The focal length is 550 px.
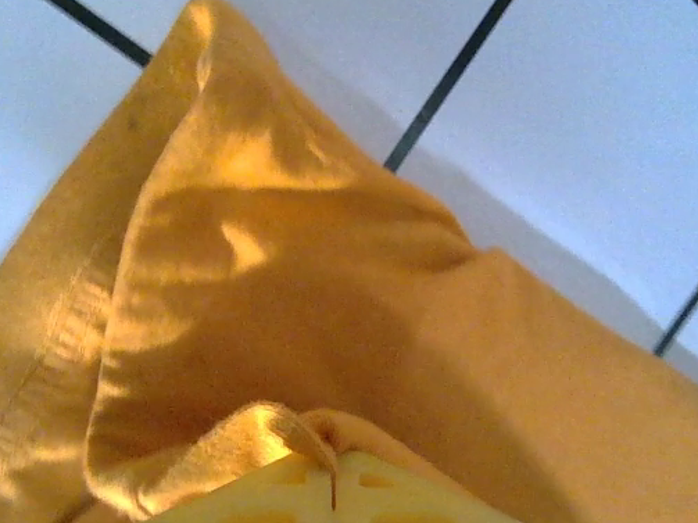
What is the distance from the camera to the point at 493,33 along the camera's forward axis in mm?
139

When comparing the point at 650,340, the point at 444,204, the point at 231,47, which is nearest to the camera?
the point at 231,47

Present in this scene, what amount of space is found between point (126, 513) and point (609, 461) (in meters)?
0.131

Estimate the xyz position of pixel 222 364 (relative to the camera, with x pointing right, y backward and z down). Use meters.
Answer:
(-0.029, -0.125, 0.024)

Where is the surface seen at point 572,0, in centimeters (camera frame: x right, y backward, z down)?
(5.6, -14.3, -6.6)

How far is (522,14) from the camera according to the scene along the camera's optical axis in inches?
5.52

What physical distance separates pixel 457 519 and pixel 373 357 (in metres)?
0.068

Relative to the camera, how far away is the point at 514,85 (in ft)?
0.467

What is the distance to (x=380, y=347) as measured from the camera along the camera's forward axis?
136mm

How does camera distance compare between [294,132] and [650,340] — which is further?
[650,340]

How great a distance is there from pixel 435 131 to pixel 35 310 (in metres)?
0.104

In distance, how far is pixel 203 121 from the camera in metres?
0.112

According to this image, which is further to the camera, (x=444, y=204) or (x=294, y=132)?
(x=444, y=204)

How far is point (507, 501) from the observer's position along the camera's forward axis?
0.492 feet

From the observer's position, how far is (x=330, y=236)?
129 mm

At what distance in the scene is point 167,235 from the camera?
0.118 meters

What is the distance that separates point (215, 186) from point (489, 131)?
7.1 centimetres

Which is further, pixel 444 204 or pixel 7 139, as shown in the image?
pixel 444 204

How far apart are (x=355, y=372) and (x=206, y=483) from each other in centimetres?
4.5

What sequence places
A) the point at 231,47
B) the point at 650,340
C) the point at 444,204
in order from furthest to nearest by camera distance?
the point at 650,340 → the point at 444,204 → the point at 231,47

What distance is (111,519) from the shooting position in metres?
0.129

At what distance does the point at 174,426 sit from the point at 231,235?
46 millimetres

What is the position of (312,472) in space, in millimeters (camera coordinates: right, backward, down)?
(-5, -81, 31)
